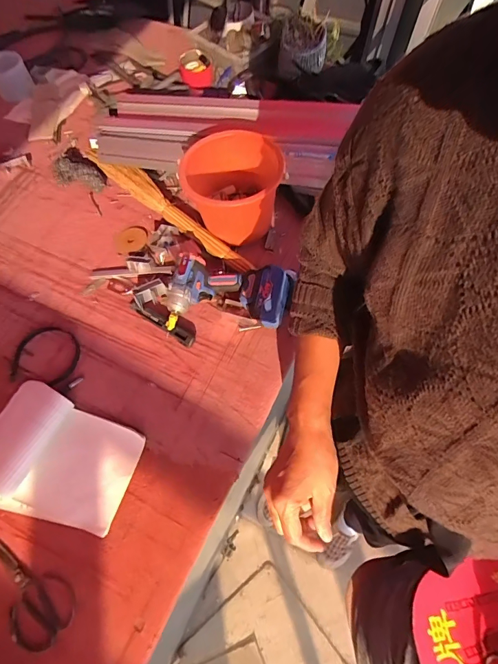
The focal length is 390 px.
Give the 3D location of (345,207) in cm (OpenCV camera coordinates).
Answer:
(7.8, -10.0, 31.7)

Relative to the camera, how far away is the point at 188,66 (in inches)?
51.35

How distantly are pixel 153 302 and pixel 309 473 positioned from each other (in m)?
0.59

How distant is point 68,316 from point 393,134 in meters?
0.83

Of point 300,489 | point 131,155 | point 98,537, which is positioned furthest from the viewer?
point 131,155

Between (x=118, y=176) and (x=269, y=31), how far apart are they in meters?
0.77

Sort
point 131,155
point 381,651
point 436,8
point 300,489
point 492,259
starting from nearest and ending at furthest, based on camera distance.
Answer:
point 492,259 → point 300,489 → point 381,651 → point 131,155 → point 436,8

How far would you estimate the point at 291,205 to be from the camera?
1.01 meters

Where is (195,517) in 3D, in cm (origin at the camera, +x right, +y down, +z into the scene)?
(-9.6, 33.2, 70.2)

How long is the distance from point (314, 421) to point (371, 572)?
0.32m

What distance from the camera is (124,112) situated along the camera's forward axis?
3.493 feet

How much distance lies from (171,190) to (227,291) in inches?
15.28

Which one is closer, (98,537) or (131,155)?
(98,537)

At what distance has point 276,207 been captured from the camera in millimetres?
987

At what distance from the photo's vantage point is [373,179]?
0.858 ft

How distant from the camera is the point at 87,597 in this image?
657mm

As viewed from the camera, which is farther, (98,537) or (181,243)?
(181,243)

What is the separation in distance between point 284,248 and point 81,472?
65.5 cm

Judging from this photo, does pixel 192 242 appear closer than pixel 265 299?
No

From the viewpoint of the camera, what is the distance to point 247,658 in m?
1.15

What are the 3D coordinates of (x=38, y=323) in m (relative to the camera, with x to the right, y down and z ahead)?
(-0.478, -0.019, 0.892)

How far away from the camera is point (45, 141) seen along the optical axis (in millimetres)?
1178

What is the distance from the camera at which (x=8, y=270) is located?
3.134 ft
